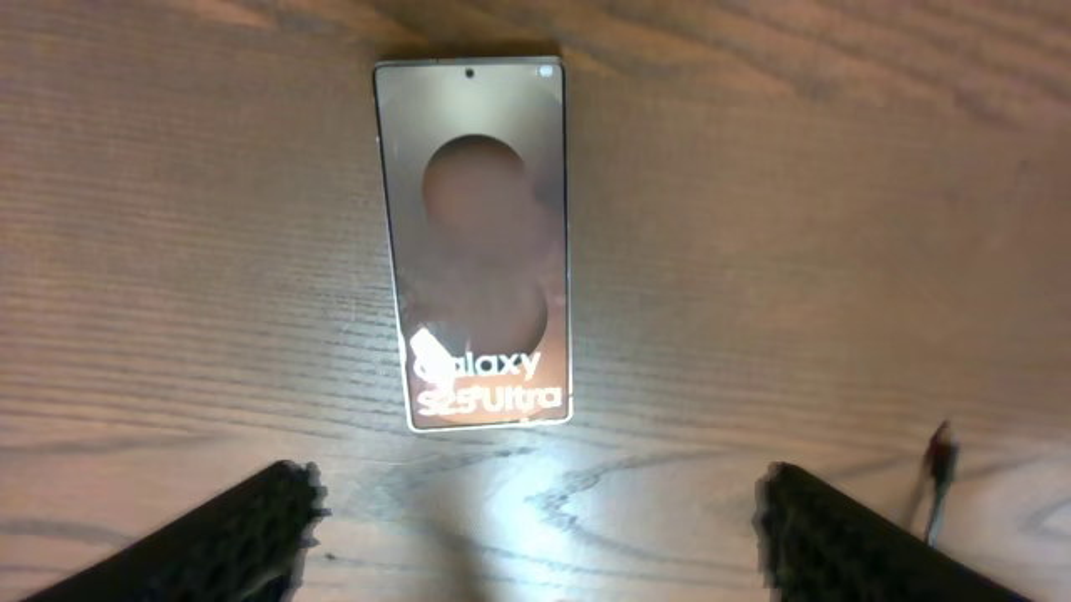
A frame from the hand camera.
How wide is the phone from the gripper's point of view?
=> Approximately 7.7 centimeters.
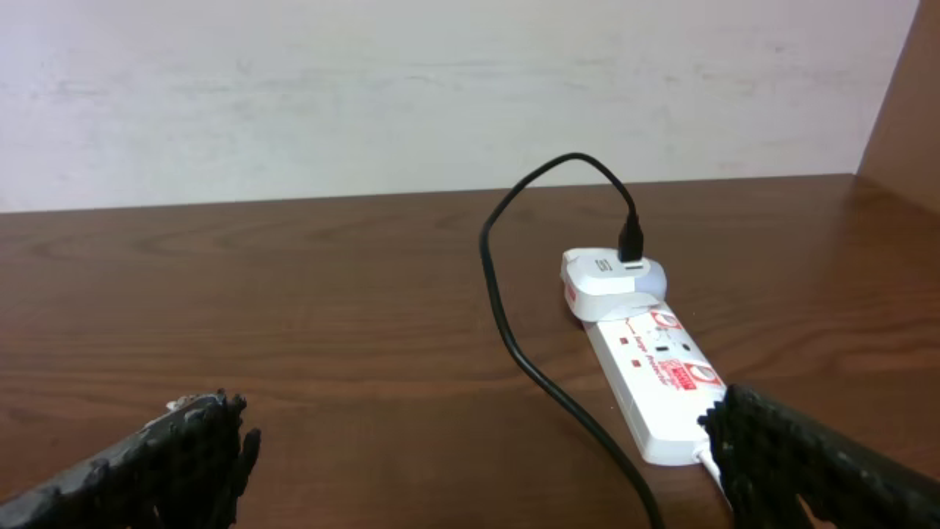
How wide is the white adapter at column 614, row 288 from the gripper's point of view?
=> Approximately 5.0 centimeters.
